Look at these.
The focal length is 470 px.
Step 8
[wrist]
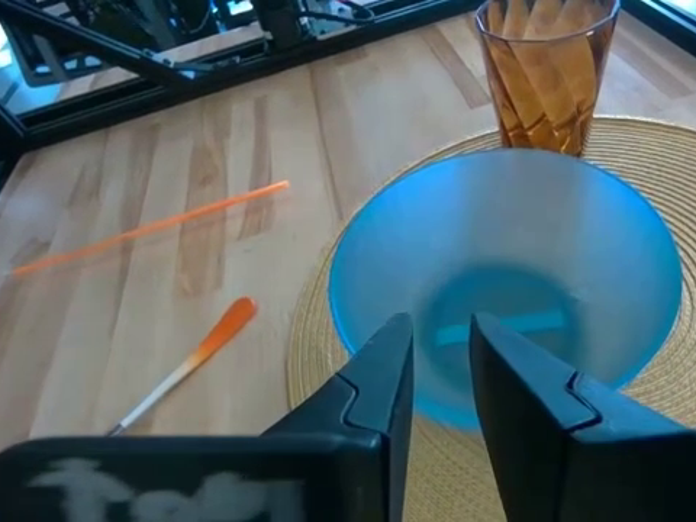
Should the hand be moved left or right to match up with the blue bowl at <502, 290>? right
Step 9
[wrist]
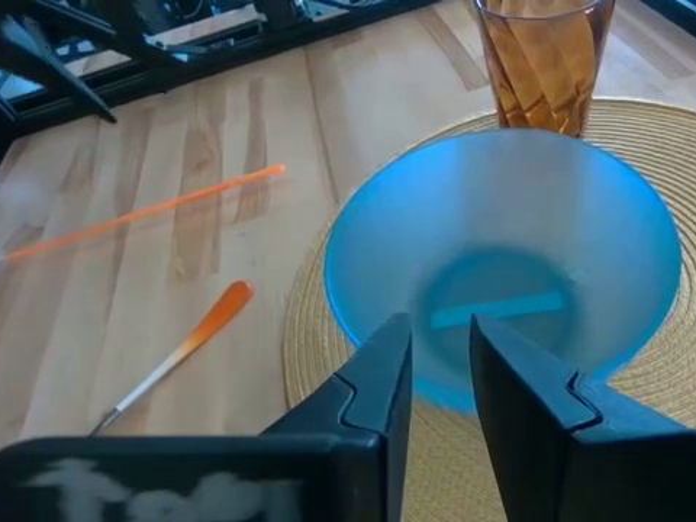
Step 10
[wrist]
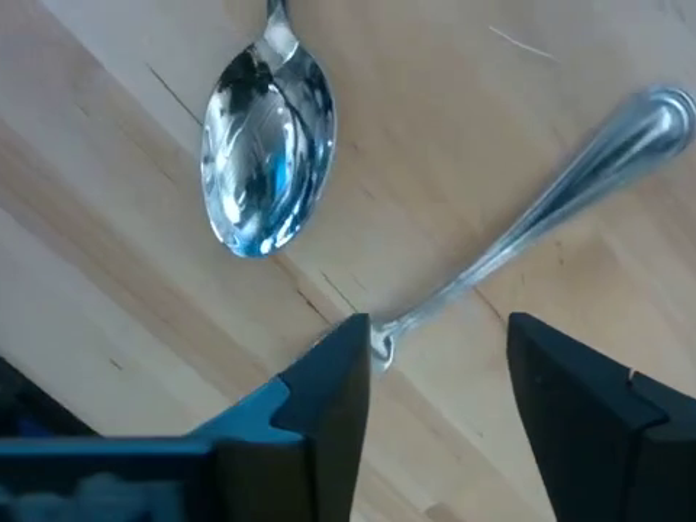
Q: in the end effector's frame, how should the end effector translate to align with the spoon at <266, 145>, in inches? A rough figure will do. left by 2 and up by 1
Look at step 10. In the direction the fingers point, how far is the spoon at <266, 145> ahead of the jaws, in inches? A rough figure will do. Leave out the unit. 2
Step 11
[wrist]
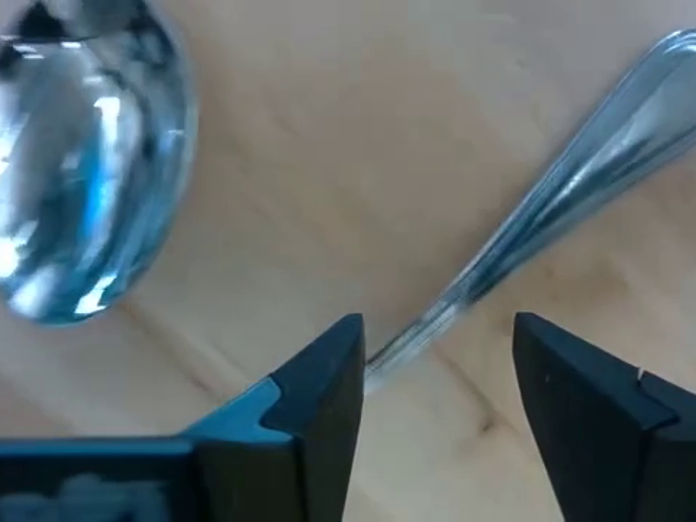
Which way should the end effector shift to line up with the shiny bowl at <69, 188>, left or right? left
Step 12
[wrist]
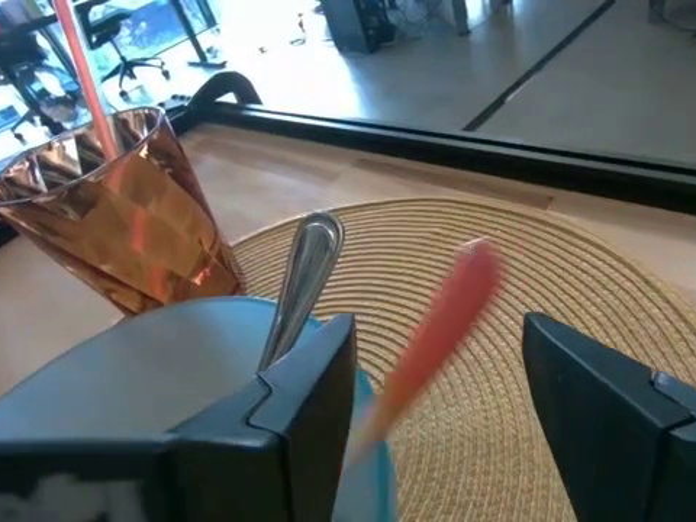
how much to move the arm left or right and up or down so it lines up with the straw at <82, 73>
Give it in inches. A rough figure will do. left by 7 and up by 2
